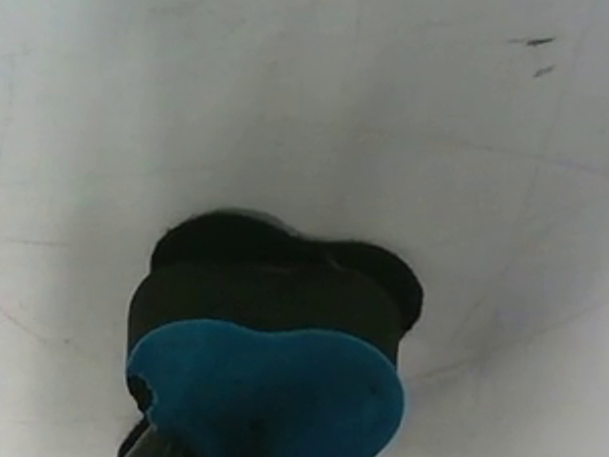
The picture puts the spot at (488,449) at a depth of 15.7 centimetres.
In this image, the depth of the spot at (61,223) is roughly 12.6 centimetres.
The spot at (488,449) lies at a distance from the spot at (175,271) of about 7.2 centimetres.
